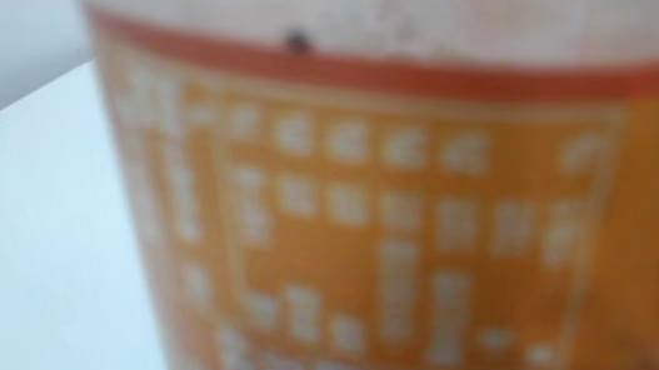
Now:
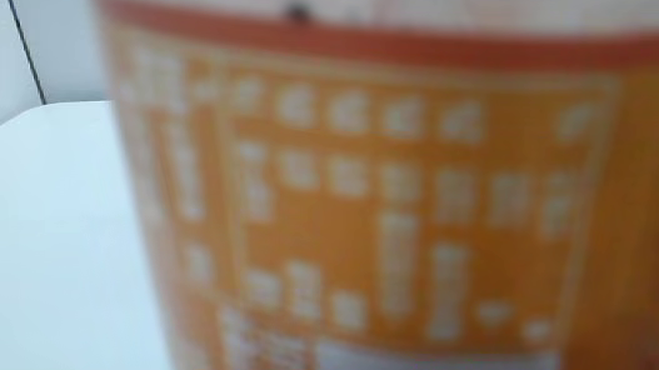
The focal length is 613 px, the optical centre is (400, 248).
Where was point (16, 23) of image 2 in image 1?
out of view
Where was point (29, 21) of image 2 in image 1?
out of view
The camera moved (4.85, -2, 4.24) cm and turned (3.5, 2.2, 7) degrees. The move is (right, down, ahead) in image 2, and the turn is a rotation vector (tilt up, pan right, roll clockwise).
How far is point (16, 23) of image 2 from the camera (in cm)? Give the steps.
Match in image 1: out of view, so can't triangulate
Estimated depth ≈ 56.3 cm
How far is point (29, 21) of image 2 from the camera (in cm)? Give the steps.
Match in image 1: out of view, so can't triangulate
Estimated depth ≈ 56.3 cm
